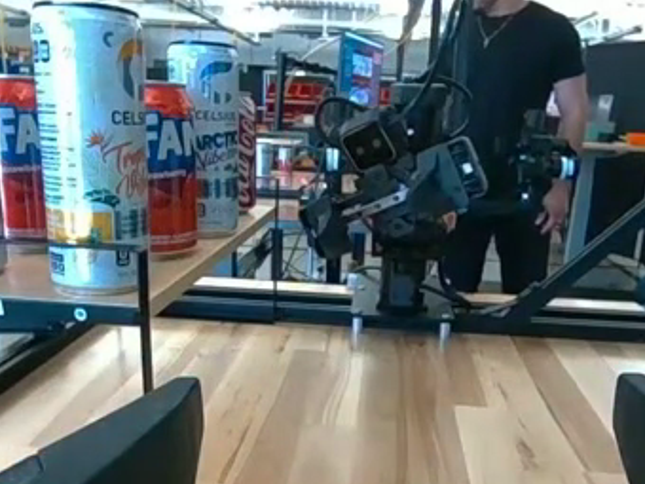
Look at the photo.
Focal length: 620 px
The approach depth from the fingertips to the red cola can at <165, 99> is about 34.4 cm.
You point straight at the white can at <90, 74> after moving 15.1 cm to the left and 5.8 cm up.
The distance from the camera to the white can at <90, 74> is 32.4 cm.
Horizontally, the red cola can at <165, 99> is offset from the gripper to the left.
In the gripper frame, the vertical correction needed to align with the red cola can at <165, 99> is 4.3 cm up.
